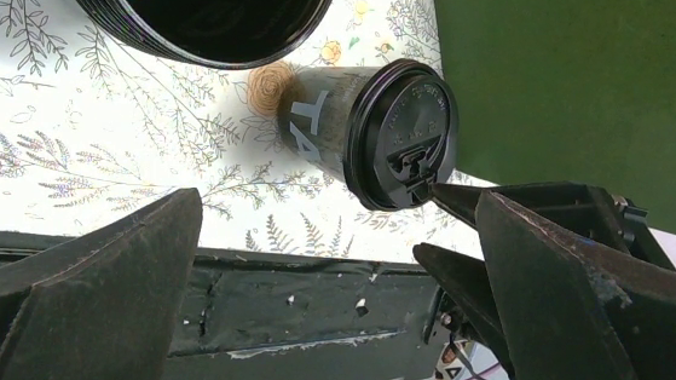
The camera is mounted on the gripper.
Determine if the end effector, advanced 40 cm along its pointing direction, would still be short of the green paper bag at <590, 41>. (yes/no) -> No
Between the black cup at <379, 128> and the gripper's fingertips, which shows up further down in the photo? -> In the photo, the gripper's fingertips appear further down.
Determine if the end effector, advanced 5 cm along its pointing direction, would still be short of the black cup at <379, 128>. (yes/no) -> Yes
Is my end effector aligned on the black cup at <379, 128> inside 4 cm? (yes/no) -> No
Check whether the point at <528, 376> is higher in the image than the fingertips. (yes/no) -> No.
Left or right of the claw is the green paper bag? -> I'd say right.
